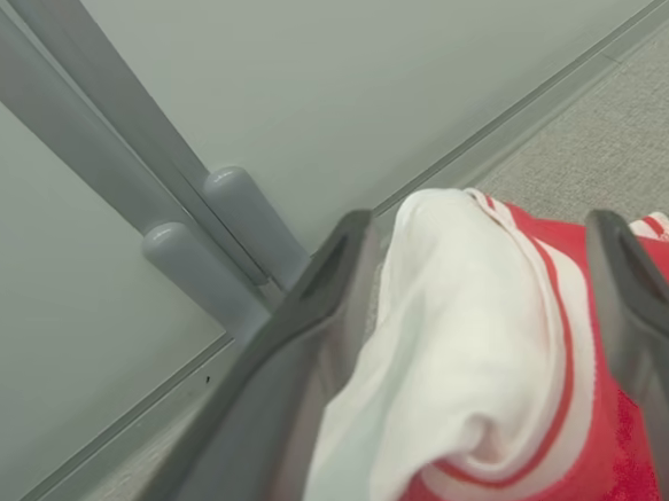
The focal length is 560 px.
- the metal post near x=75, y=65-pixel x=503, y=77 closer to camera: The metal post near x=75, y=65
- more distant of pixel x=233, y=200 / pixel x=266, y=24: Pixel x=233, y=200
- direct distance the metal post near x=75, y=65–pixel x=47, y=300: 19 cm
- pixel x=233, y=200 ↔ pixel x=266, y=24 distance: 16 cm
